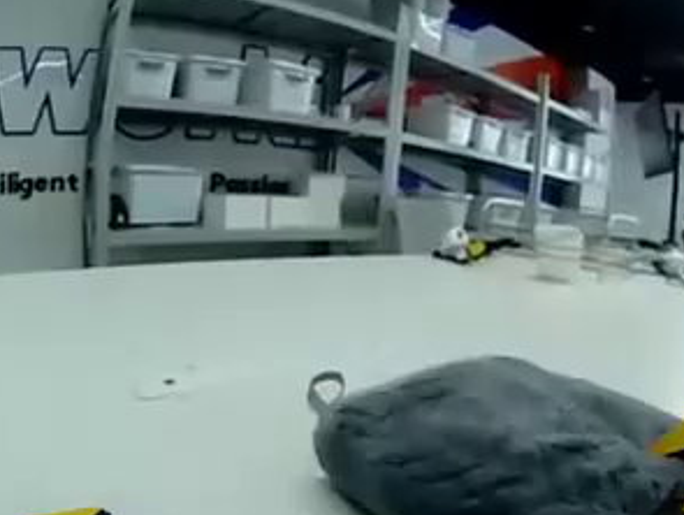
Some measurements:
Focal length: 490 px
Prompt: the folded grey fleecy towel at (501, 467) or the small white scrap at (168, 379) nearer to camera
[a] the folded grey fleecy towel
[b] the small white scrap
Response: [a]

Prompt: Depth-wise, which is further back, the spot at (86, 61) or the spot at (534, 175)?
[a] the spot at (86, 61)
[b] the spot at (534, 175)
Response: [b]

Prompt: Quick check: how far is the spot at (652, 486) from the spot at (534, 175)?
[a] 748cm
[b] 377cm
[c] 1484cm
Response: [b]

Prompt: What distance is the spot at (652, 486) from the camera at?
[a] 15cm
[b] 30cm
Response: [a]

Prompt: Give me the range from the camera to the spot at (337, 360).
[a] 374cm
[b] 47cm
[c] 93cm
[d] 187cm
Response: [b]

Prompt: Length of the straight line joining the folded grey fleecy towel at (501, 467) and the small white scrap at (168, 379)?
[a] 42cm
[b] 29cm
[c] 14cm
[d] 21cm
Response: [b]

Prompt: The spot at (98, 112) and the spot at (337, 360): distance?
[a] 409cm
[b] 234cm
[c] 134cm
[d] 715cm
Response: [b]

Prompt: How far are the spot at (86, 61) and the spot at (260, 219) from each other?
[a] 64cm
[b] 31cm
[c] 265cm
[d] 130cm
Response: [d]

